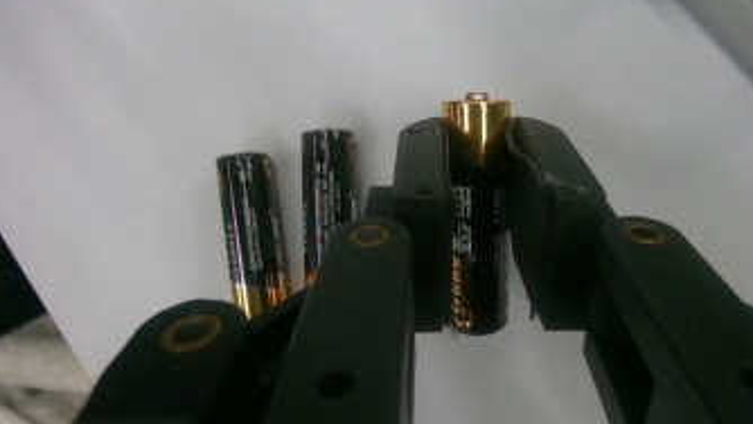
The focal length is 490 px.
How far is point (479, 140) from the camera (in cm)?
9.9
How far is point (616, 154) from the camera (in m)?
0.126
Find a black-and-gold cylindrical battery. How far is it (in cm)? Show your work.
Location: (476, 118)
Edge pixels: (476, 93), (476, 332)
Size in pixels = 332 - 93 = 239 px
Actual size ≈ 5.0 cm
Depth = focal length * actual size / size in pixels = 490 * 5.0 / 239 = 10.3 cm
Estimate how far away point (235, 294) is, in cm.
13.0
